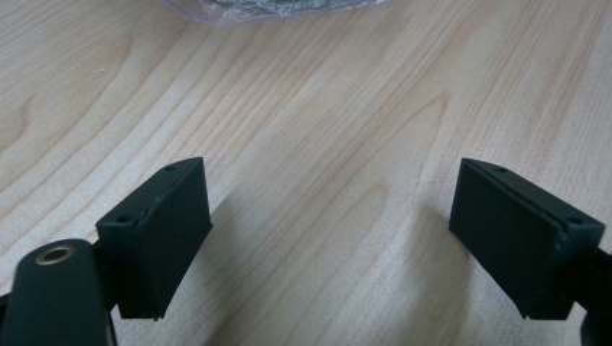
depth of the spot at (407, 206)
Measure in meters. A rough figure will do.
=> Estimated at 0.11 meters.
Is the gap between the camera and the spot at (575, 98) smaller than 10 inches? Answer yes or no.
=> yes
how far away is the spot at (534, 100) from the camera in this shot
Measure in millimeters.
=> I'd say 126 millimeters.
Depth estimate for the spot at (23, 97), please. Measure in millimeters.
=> Around 123 millimeters.
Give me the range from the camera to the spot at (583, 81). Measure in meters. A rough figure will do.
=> It's roughly 0.13 meters from the lens.
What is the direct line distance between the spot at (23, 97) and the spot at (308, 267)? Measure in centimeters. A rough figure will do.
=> Roughly 13 centimeters.
